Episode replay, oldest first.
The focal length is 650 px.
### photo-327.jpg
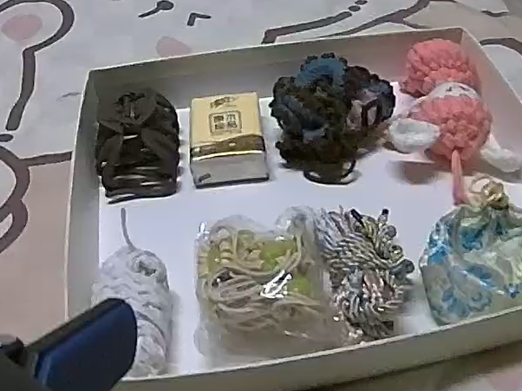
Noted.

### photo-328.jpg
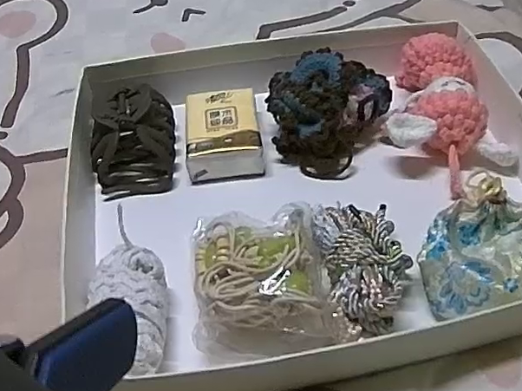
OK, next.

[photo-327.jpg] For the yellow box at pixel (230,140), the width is 5.3 cm.
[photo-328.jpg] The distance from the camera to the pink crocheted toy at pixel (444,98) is 46.2 cm.
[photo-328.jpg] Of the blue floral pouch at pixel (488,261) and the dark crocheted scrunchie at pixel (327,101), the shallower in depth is the blue floral pouch.
